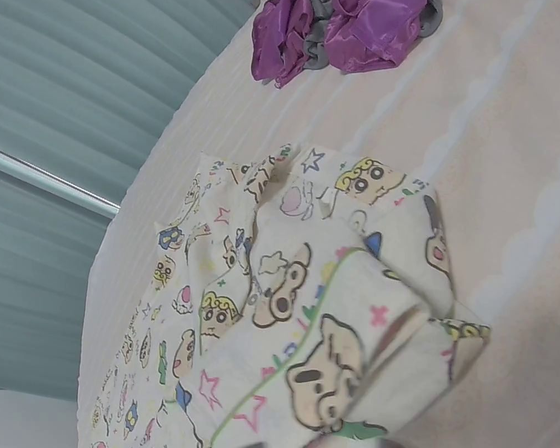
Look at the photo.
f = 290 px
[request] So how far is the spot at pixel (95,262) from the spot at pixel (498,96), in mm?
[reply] ~1506 mm.
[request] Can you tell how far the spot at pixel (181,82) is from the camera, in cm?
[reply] ~154.3 cm.
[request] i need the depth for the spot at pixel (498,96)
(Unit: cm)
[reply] ~14.9 cm.
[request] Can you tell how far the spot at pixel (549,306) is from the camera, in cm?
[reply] ~8.3 cm.
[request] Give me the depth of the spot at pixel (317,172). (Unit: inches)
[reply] ~9.2 in.
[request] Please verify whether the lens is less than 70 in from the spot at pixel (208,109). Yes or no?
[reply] Yes.
